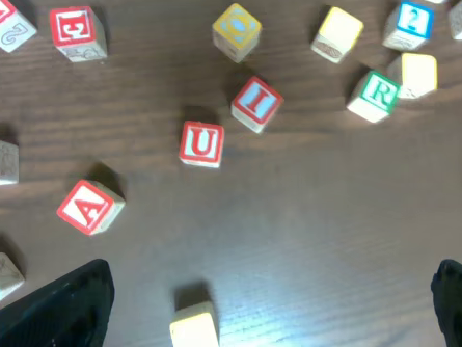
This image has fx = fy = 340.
### If I poke the green-faced cube at x=373, y=102 on its left side, will it slide toward the centre of the photo?
no

### Would shifting the yellow-edged block at x=192, y=325 to the right, in the camera's view, reduce its clearance from the green-faced cube at x=373, y=102?
yes

### If you walked around to the far side and faced the camera, would the yellow-edged block at x=192, y=325 be on your right or left relative to the yellow-topped cube at x=341, y=30?
right

### Taking the gripper as zero, is the yellow-topped cube at x=341, y=30's sideways error toward the camera's right or left?
right

